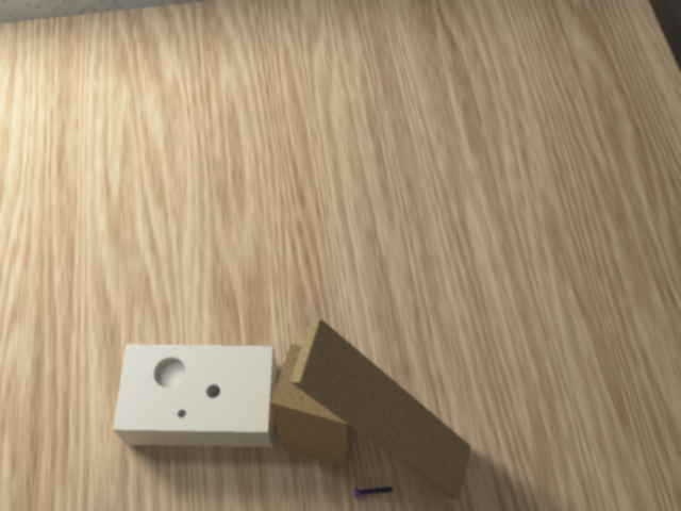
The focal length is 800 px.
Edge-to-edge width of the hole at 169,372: 30 millimetres
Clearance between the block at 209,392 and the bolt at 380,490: 86 millimetres
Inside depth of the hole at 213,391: 25 millimetres
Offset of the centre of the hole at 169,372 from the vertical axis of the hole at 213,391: 45 millimetres
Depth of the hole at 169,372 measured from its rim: 9 millimetres
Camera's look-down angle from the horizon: 62 deg
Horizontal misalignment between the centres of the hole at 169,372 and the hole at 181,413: 42 millimetres
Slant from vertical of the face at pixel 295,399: 90 deg
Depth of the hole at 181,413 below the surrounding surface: 6 millimetres
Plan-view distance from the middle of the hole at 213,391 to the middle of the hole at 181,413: 34 millimetres
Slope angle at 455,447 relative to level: 56 deg
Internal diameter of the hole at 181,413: 8 millimetres
